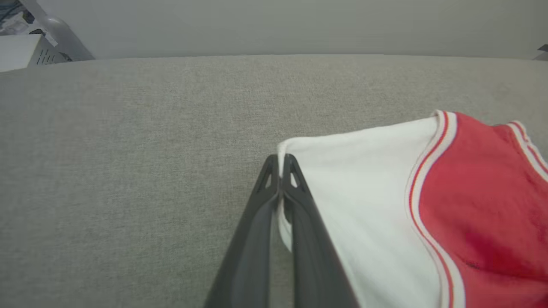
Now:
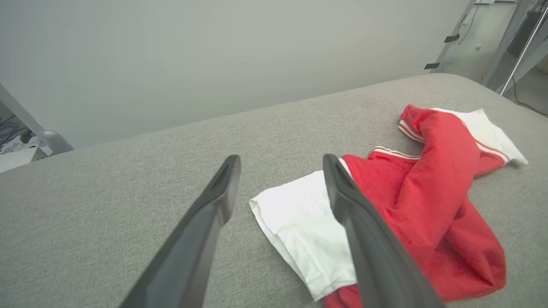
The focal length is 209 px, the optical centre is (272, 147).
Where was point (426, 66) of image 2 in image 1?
[541, 48]
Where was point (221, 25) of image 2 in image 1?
out of view
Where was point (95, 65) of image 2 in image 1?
out of view
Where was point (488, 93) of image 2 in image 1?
out of view
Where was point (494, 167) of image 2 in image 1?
out of view
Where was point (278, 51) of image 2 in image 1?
out of view
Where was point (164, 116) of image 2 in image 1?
[201, 28]
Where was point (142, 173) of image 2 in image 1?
[188, 133]
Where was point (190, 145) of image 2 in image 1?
[258, 101]
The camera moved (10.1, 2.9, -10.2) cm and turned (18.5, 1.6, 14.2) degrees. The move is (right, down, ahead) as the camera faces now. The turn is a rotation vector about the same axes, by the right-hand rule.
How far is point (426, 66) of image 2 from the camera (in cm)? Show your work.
Same point in image 1: (541, 48)
Lens distortion: too large to triangulate
Depth ≈ 70.4 cm
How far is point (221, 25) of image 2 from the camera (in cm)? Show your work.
Same point in image 1: out of view, so can't triangulate
Depth ≈ 44.1 cm
